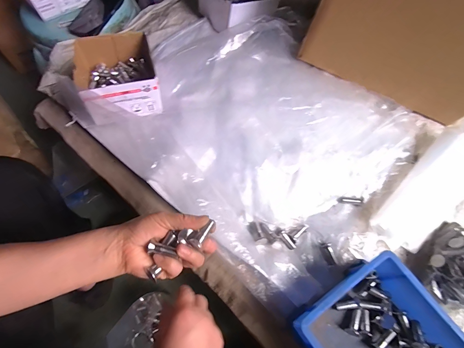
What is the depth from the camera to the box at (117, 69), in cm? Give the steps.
Edges: (90, 37), (106, 123)
Physical size across the line of sight: about 16.5 cm
Size in pixels = sqrt((106 - 90)^2 + (123 - 37)^2) = 87 px
Focal length: about 270 px
Depth = focal length * physical size / size in pixels = 270 * 16.5 / 87 = 51.2 cm
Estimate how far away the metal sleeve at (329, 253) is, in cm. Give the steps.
Edges: (324, 242), (331, 266)
Physical size across the line of sight: about 4.0 cm
Size in pixels = sqrt((331 - 324)^2 + (266 - 242)^2) = 25 px
Depth = focal length * physical size / size in pixels = 270 * 4.0 / 25 = 43.2 cm
